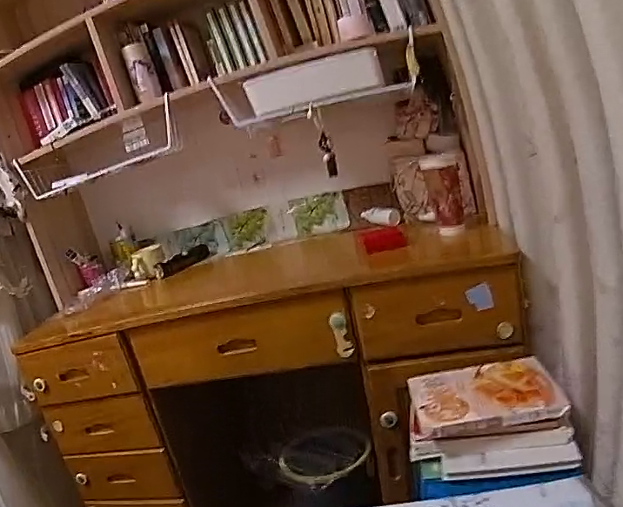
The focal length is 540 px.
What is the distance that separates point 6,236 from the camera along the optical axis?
1.328m

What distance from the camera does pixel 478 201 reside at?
1264 millimetres

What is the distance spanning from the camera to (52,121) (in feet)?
4.660

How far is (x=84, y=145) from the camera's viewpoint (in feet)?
4.845

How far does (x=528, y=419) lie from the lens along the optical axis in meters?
0.740

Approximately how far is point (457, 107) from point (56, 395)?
1.226 metres

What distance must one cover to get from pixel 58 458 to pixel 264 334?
78.1 centimetres

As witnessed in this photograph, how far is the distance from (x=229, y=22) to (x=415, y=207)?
2.161 ft

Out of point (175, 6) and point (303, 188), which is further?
point (303, 188)

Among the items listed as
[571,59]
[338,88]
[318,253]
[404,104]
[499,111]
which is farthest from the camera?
[404,104]

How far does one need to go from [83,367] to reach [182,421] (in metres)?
0.286

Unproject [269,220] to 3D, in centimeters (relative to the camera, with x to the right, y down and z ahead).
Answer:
(-12.2, -9.7, 158.3)

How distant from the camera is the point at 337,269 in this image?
3.556 ft

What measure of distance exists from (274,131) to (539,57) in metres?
0.909

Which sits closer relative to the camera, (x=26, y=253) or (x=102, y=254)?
(x=26, y=253)

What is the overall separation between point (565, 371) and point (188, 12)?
4.163ft

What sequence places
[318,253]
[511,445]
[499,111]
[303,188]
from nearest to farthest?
1. [511,445]
2. [499,111]
3. [318,253]
4. [303,188]

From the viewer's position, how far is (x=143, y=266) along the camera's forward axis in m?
1.481

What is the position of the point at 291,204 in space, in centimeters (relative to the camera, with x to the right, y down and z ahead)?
(-5.3, -14.4, 156.5)

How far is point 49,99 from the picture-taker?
141.2 cm

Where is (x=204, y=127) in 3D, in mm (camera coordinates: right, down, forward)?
(-293, -381, 1534)

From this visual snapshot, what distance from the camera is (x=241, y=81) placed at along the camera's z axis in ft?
4.005
